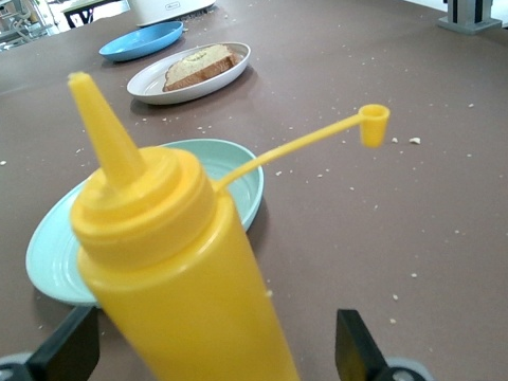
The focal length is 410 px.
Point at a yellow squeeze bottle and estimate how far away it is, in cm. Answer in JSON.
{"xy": [168, 265], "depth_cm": 9.9}
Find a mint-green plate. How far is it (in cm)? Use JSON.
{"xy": [53, 246], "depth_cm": 33.9}
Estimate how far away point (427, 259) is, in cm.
25.1
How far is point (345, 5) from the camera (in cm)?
80.9
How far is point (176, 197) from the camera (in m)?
0.10
